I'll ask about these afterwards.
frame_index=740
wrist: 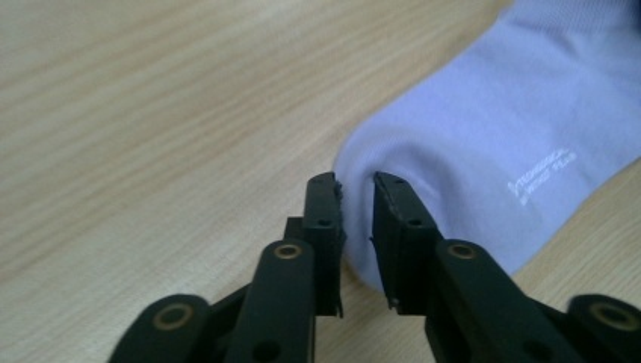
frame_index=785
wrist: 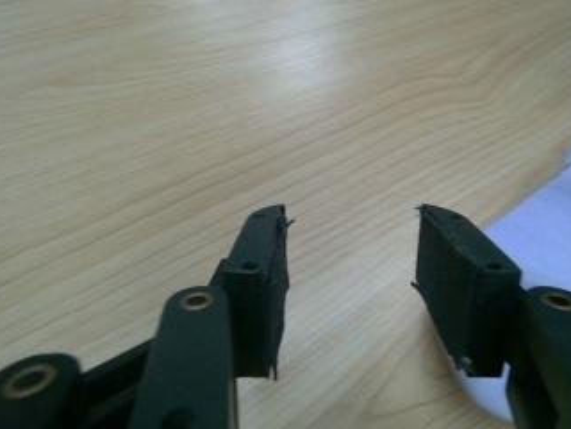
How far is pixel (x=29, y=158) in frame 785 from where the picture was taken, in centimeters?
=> 20.1 cm
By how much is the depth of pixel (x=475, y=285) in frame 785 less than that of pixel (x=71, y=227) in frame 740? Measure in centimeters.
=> 4.8 cm
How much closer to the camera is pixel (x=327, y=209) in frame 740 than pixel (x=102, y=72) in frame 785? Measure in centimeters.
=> 15.5 cm
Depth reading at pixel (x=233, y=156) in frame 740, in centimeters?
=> 13.4 cm
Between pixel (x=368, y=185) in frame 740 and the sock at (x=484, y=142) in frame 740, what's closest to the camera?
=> pixel (x=368, y=185) in frame 740
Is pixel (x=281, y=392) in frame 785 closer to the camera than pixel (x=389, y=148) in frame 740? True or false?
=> false
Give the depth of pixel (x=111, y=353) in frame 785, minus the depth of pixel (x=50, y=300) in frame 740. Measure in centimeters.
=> 3.9 cm
